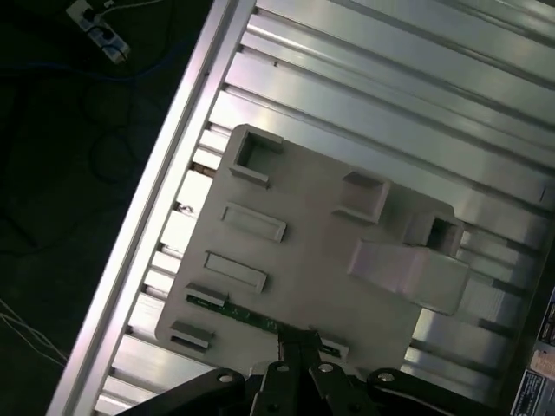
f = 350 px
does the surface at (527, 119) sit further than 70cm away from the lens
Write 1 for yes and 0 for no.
0

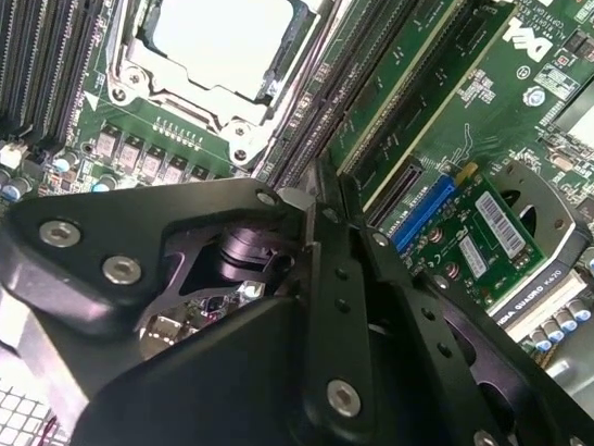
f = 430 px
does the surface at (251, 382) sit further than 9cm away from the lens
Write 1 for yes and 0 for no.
0

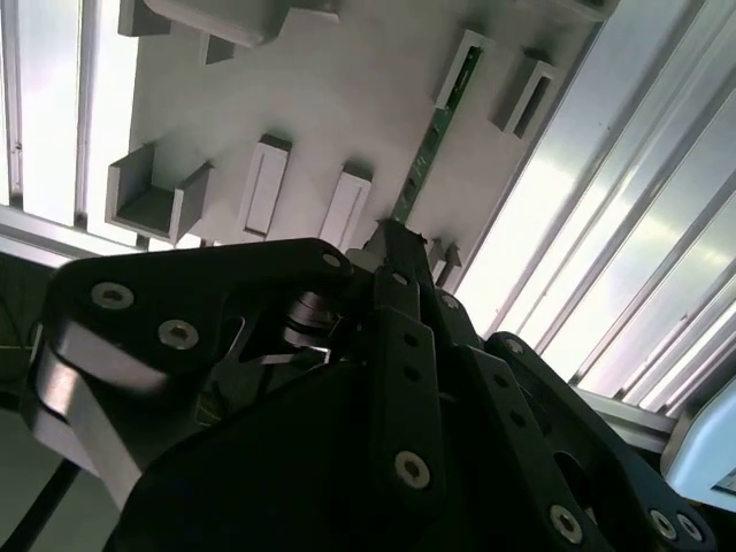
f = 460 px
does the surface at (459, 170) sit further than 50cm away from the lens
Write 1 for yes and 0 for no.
0

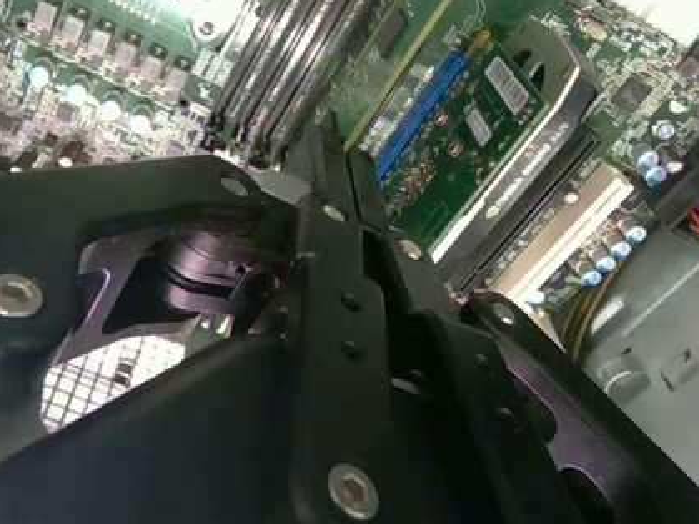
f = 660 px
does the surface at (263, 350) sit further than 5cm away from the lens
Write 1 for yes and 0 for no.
1

